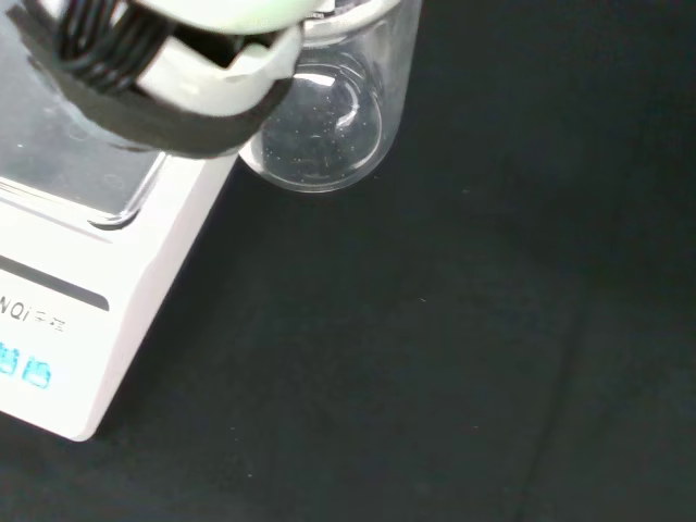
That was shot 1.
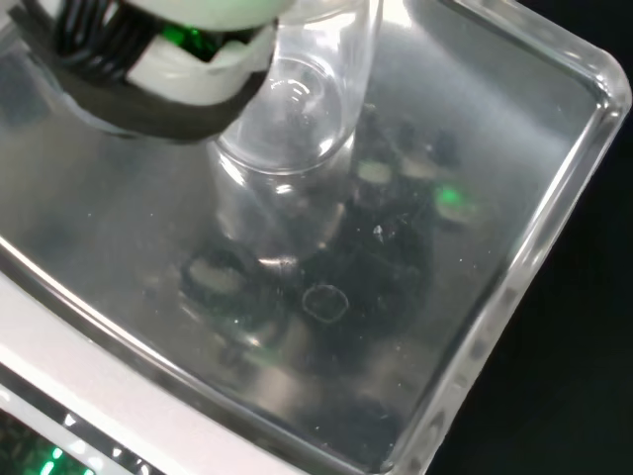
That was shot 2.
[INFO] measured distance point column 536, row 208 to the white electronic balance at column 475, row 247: 0.9 inches.
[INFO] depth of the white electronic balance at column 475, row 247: 7.1 inches.
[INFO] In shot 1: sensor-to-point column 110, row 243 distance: 11.6 inches.
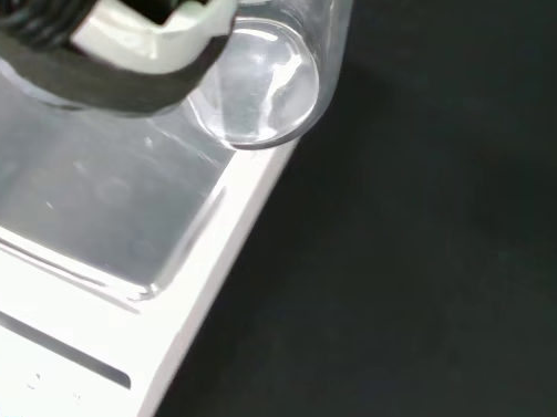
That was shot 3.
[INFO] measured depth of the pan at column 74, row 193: 11.3 inches.
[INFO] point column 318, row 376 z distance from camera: 13.2 inches.
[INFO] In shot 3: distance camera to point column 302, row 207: 14.6 inches.
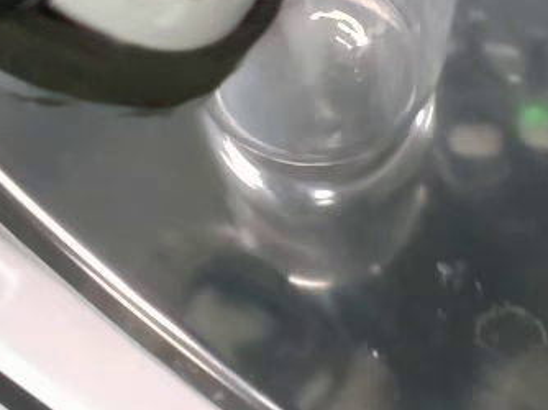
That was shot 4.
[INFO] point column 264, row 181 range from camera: 7.8 inches.
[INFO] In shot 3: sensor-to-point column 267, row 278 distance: 13.9 inches.
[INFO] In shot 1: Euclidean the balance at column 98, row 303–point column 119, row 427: 2.7 inches.
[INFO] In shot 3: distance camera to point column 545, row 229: 14.9 inches.
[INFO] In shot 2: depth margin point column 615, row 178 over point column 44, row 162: 2.9 inches.
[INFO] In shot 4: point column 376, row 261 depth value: 7.5 inches.
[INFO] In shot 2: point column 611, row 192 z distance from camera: 10.1 inches.
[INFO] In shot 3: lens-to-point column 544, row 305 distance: 14.2 inches.
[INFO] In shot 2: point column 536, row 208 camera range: 7.3 inches.
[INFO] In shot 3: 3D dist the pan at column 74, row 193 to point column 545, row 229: 10.0 inches.
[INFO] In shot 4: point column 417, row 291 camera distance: 7.4 inches.
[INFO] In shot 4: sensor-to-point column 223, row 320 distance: 7.5 inches.
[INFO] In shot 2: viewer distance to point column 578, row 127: 7.7 inches.
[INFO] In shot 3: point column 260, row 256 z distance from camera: 14.1 inches.
